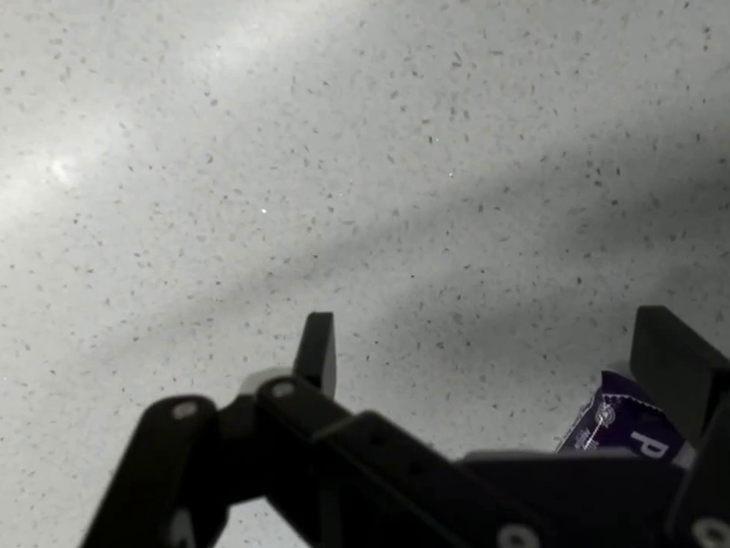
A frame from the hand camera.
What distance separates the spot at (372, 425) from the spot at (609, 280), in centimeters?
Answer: They're about 16.7 cm apart.
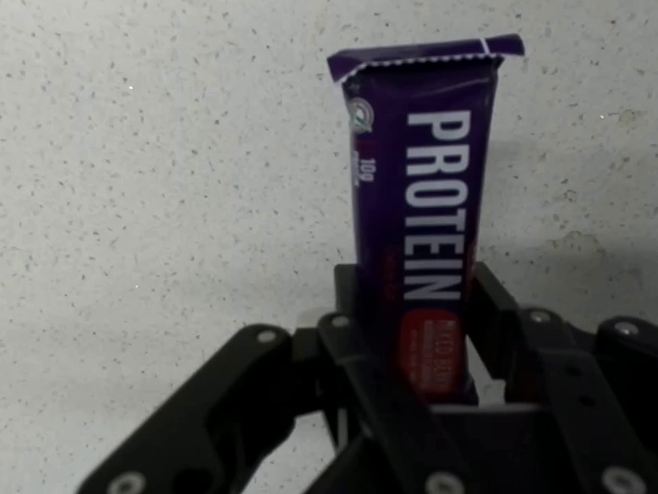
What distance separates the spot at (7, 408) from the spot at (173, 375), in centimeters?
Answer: They're about 11.9 cm apart.
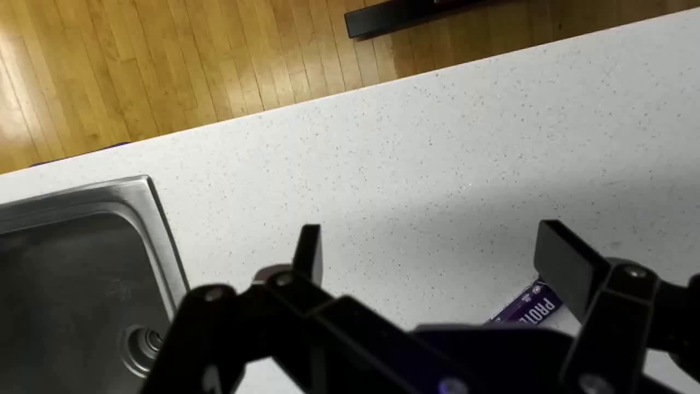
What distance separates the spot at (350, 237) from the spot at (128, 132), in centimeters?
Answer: They're about 128.9 cm apart.
